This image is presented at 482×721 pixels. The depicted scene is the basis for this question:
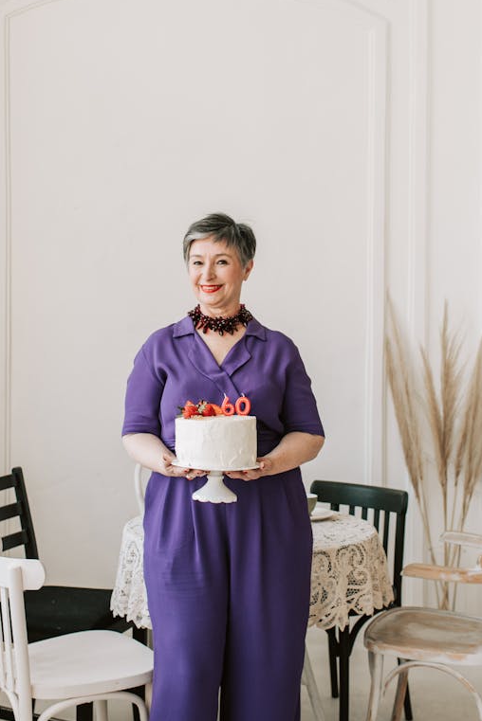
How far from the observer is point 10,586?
2277 mm

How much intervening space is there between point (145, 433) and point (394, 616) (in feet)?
3.89

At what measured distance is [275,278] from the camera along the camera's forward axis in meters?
4.03

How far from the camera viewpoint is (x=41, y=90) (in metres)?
3.91

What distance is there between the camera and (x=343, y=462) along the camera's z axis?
4.09 meters

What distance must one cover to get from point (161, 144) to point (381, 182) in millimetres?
969

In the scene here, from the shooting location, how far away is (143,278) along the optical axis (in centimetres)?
397

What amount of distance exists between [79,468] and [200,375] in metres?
1.67

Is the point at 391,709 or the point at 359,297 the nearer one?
the point at 391,709

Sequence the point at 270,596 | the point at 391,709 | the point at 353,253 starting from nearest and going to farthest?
the point at 270,596
the point at 391,709
the point at 353,253

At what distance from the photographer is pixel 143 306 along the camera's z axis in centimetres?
397

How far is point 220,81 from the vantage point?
3.99m

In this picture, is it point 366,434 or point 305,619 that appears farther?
point 366,434

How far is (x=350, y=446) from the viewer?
409 cm

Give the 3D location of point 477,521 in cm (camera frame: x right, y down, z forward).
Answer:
(104, 71, 412)

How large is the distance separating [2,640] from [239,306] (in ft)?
3.66

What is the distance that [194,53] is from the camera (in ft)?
13.0

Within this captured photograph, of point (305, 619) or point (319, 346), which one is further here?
point (319, 346)

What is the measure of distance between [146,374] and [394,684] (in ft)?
6.21

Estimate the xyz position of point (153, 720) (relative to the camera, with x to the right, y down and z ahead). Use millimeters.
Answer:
(-222, 912, 2348)

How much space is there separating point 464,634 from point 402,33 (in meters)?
2.58

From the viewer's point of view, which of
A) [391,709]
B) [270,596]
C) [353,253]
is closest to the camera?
[270,596]

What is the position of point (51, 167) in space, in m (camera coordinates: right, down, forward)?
(-0.80, -0.82, 3.92)
